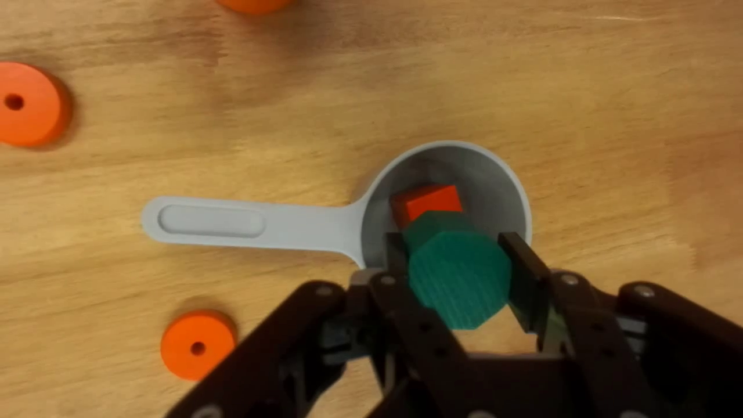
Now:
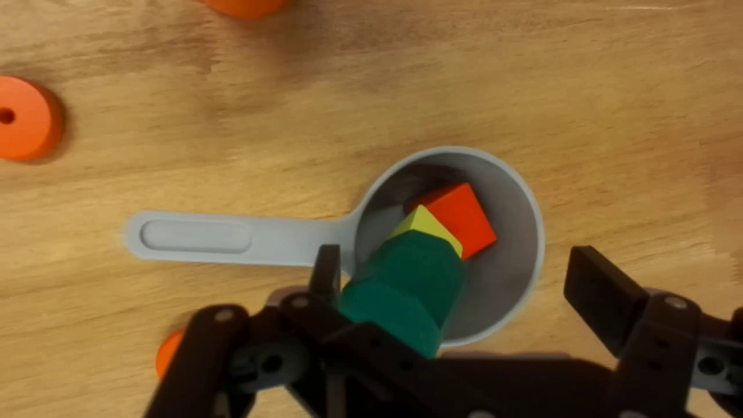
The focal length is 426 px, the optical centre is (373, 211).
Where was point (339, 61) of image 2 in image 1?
[340, 58]
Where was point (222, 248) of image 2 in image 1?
[236, 232]
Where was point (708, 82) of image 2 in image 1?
[672, 88]
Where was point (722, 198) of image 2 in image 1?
[684, 194]
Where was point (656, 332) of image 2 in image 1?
on the gripper
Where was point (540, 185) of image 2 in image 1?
[524, 179]
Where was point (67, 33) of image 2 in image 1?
[76, 22]
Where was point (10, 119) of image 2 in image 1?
[19, 106]
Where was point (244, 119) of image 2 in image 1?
[248, 112]
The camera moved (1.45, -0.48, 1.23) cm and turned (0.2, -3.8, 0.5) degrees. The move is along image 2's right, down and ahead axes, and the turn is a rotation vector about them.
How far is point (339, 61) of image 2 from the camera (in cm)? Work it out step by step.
Same point in image 1: (340, 58)
Lens distortion: small
With the camera's turn undone = (340, 58) rotated by (-0.2, 3.8, -0.5) degrees = (367, 60)
Shift in x = 367 − 339 = 28 px
Pixels from centre = 367 − 373 = -6 px
Depth = (focal length × move right − pixels from centre × move ahead) ÷ shift = (426 × 1.45 − (-6) × 1.23) ÷ 28 = (617.7 − (-7.38)) ÷ 28 = 625.08 ÷ 28 = 22.3 cm
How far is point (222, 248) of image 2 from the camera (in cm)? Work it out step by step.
Same point in image 1: (236, 232)
Lens distortion: small
With the camera's turn undone = (236, 232) rotated by (-0.2, 3.8, -0.5) degrees = (267, 234)
Shift in x = 267 − 222 = 45 px
Pixels from centre = 267 − 373 = -106 px
Depth = (focal length × move right − pixels from centre × move ahead) ÷ shift = (426 × 1.45 − (-106) × 1.23) ÷ 45 = (617.7 − (-130.38)) ÷ 45 = 748.08 ÷ 45 = 16.6 cm
